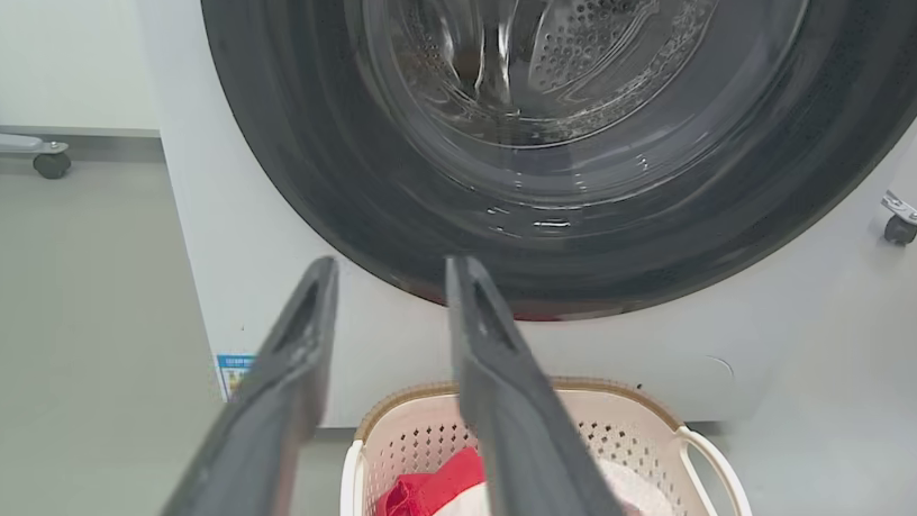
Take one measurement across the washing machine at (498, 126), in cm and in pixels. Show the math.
Physical span ≈ 55.1 cm
Endpoints: (162, 126), (913, 126)
Span in pixels = 913 - 162 = 751 px
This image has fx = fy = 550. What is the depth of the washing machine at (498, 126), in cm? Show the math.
Distance = focal length · physical span / span in pixels = 550 · 55.1 / 751 = 40.4 cm
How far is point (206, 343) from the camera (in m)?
0.753
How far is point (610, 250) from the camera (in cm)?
44.7
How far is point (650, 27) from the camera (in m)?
0.403
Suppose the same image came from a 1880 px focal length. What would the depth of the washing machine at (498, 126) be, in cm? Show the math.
Distance = focal length · physical span / span in pixels = 1880 · 55.1 / 751 = 137.9 cm
